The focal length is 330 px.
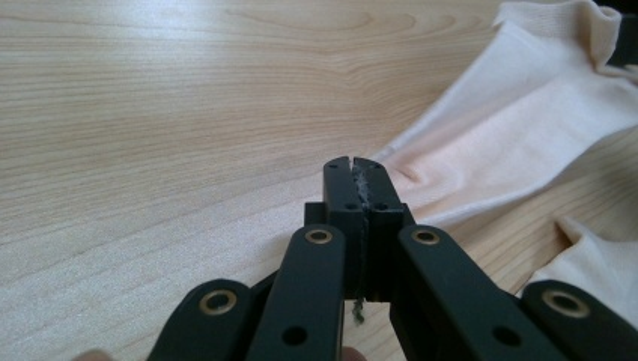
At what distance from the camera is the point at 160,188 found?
11.2 centimetres

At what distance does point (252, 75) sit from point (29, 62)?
8.1cm

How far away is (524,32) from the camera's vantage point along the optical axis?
0.170 m

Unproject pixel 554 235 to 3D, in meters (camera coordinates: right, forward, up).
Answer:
(0.131, 0.181, -0.031)

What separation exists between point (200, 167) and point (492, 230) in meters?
0.141

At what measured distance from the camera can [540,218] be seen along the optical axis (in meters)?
0.184

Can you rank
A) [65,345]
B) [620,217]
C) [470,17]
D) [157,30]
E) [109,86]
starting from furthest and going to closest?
[470,17]
[620,217]
[157,30]
[109,86]
[65,345]

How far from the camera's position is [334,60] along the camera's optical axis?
7.06 inches

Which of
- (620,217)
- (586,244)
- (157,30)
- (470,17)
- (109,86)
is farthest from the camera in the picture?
(470,17)

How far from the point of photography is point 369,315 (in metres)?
0.119

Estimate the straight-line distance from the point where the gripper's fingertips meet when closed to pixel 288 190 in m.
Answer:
0.028

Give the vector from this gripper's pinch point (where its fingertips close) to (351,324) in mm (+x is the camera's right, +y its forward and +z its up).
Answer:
(2, 2, -43)

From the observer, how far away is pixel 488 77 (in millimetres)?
163

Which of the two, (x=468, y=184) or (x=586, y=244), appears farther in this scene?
(x=586, y=244)

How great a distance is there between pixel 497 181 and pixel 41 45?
0.194m

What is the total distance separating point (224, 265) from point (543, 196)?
0.618 ft

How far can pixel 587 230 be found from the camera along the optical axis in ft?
0.602

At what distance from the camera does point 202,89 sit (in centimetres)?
13.8

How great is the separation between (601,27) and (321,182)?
0.543ft

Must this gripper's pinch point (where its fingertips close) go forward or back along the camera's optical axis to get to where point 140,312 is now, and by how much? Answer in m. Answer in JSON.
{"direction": "back", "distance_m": 0.020}

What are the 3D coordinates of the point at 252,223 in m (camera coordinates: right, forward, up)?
(-0.024, 0.118, -0.015)

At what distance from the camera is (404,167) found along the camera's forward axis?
15.5 cm

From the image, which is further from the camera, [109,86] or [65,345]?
[109,86]

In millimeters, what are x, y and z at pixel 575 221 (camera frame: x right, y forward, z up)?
(145, 183, -23)

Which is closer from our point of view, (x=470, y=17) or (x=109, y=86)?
(x=109, y=86)

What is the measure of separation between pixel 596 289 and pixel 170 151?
216 mm

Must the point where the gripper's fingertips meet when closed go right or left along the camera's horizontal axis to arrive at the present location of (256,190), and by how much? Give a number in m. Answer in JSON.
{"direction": "left", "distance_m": 0.034}
